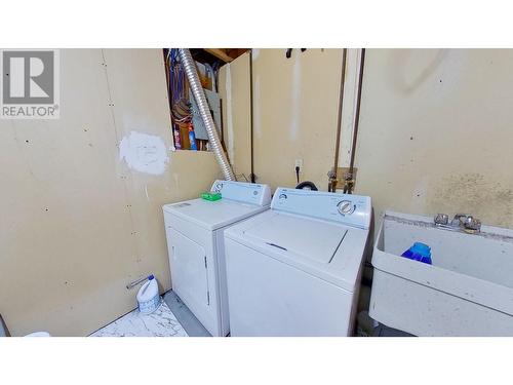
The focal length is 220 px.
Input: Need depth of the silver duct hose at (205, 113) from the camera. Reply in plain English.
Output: About 1.76 meters.
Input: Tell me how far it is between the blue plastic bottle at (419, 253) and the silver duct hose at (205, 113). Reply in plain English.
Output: 1.67 meters or so.
